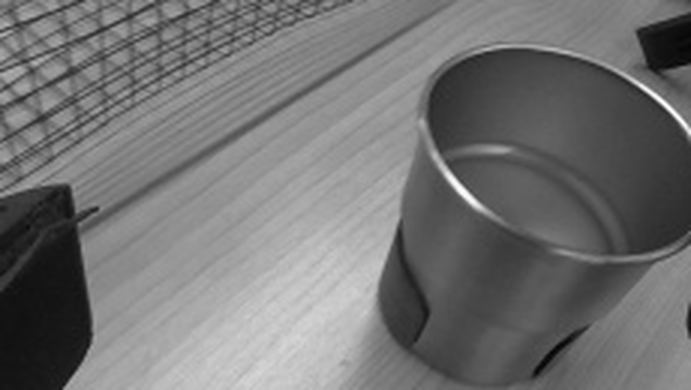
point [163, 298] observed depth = 0.218 m
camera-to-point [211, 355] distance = 0.208 m
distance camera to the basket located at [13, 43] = 0.288 m
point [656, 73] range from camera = 0.342 m
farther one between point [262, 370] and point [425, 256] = point [262, 370]
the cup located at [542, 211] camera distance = 0.218 m
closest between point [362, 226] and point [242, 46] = point [362, 226]
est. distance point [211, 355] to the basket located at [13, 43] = 0.176 m
